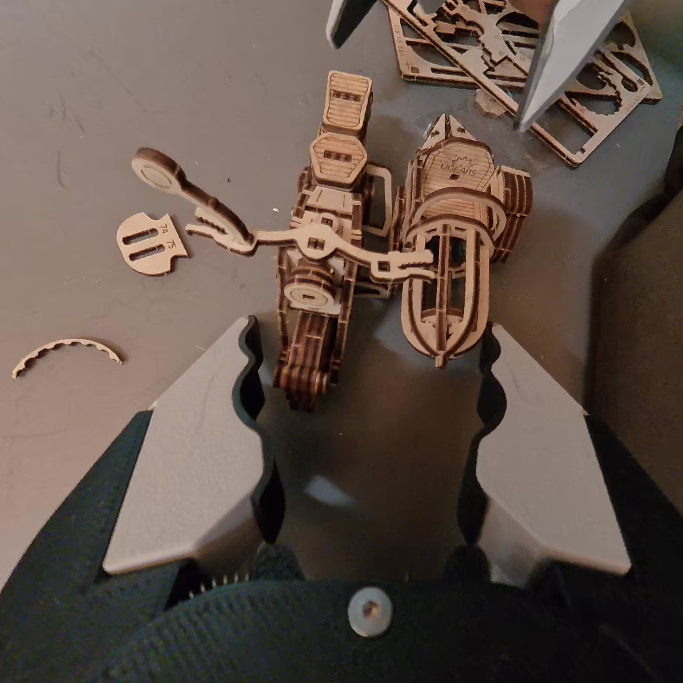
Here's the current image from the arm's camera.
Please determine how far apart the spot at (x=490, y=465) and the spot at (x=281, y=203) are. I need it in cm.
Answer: ~14.4 cm
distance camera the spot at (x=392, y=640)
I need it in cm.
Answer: ~4.6 cm
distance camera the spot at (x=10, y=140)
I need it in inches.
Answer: ~6.6 in
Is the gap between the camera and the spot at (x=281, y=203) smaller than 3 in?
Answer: No
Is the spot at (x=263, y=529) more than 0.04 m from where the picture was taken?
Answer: Yes
